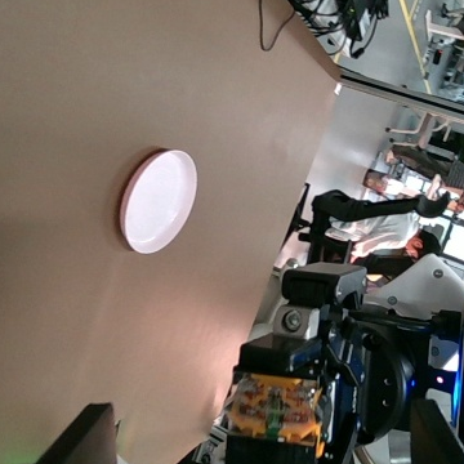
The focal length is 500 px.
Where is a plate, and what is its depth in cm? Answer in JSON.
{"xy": [160, 192], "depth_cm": 85.8}
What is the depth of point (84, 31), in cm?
60.1
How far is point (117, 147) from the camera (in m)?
0.728
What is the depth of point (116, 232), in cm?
79.4
